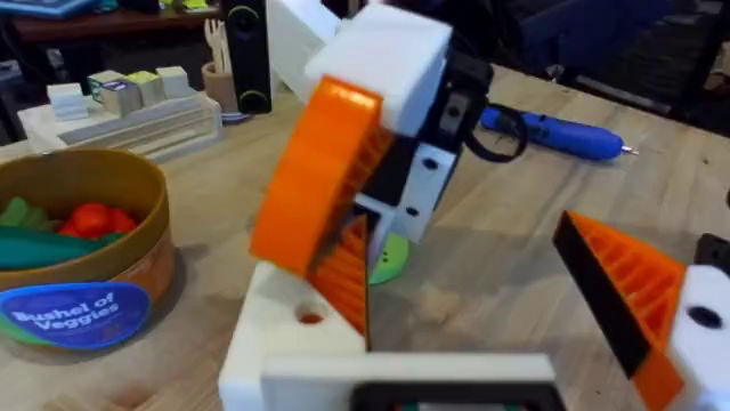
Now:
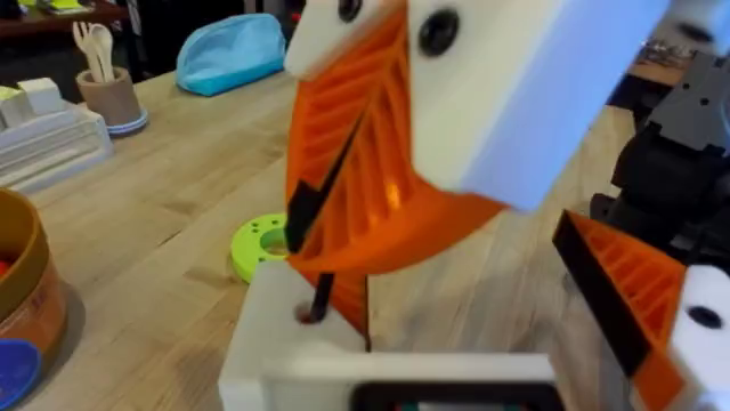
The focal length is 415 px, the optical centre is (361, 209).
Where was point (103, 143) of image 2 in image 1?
[216, 128]
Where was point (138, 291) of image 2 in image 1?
[232, 262]
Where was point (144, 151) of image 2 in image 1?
[248, 138]
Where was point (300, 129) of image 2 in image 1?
moved
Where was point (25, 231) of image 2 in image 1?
[154, 193]
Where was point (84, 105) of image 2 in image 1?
[205, 93]
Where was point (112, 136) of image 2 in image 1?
[224, 122]
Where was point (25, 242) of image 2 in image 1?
[153, 203]
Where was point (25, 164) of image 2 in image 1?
[153, 140]
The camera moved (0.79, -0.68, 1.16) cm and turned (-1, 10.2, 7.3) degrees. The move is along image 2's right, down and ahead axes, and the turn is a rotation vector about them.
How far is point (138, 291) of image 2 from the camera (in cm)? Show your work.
Match in image 1: (232, 262)
Lens distortion: small
Without the rotation = (232, 262) rotated by (1, -10.2, -7.3) degrees = (154, 280)
Parallax in x = 154 − 138 = 16 px
Pixels from centre = 154 − 361 = -207 px
Depth = (focal length × move right − pixels from centre × move ahead) / parallax = (415 × 0.79 − (-207) × 1.16) / 16 = (327.85 − (-240.12)) / 16 = 567.97 / 16 = 35.5 cm
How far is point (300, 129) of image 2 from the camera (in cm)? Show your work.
Match in image 1: it moved, so can't triangulate
Depth ≈ 15.3 cm
